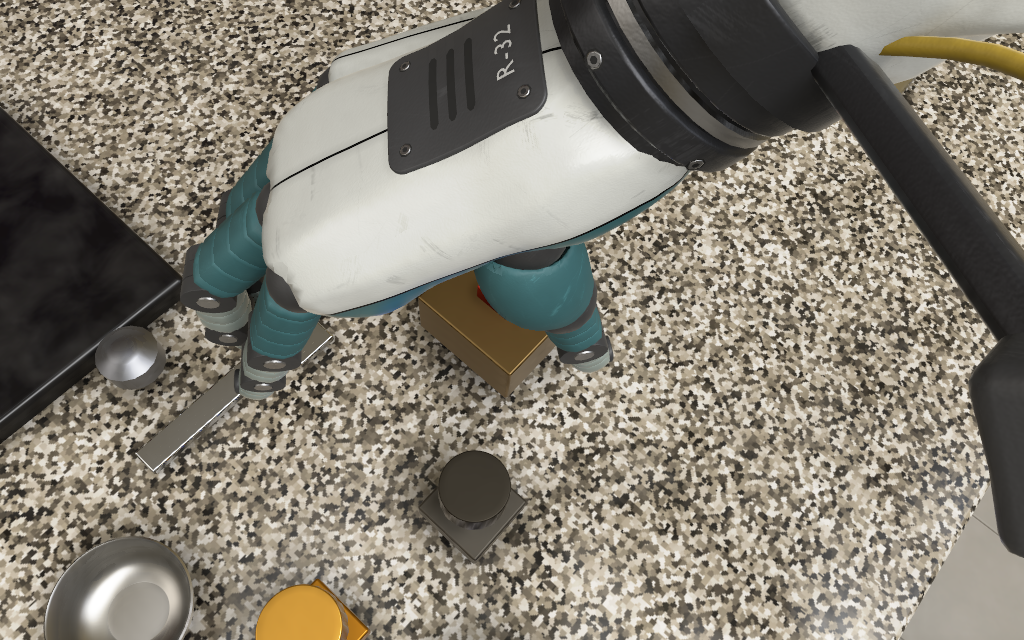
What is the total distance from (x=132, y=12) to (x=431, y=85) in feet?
2.345

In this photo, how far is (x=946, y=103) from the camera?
2.512ft

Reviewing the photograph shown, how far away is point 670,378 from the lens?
2.031ft

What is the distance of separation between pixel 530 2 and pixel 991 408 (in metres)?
0.119

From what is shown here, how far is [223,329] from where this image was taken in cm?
24.9

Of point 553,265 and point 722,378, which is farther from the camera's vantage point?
point 722,378

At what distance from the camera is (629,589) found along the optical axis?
21.57 inches

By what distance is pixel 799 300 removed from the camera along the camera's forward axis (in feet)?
2.159

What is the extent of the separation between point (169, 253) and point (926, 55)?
62.4 centimetres

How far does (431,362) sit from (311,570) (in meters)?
0.178

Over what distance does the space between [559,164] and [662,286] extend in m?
0.515

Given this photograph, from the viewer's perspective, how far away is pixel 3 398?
0.555 m

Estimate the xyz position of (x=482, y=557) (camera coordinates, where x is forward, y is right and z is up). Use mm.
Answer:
(550, -21, -171)

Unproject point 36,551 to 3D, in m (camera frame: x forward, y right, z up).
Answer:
(0.531, -0.331, -0.161)

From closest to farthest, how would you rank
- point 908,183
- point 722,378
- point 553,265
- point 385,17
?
point 908,183, point 553,265, point 722,378, point 385,17

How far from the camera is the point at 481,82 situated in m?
0.162

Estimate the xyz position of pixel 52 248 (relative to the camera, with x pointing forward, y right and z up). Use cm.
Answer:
(60.8, -36.6, 5.7)

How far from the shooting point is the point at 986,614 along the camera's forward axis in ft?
4.714

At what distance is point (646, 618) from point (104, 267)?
0.492 meters

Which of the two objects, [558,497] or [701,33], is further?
[558,497]

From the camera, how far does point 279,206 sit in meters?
0.186

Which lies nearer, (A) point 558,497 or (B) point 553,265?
(B) point 553,265

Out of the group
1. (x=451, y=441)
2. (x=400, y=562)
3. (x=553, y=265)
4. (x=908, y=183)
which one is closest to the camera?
(x=908, y=183)
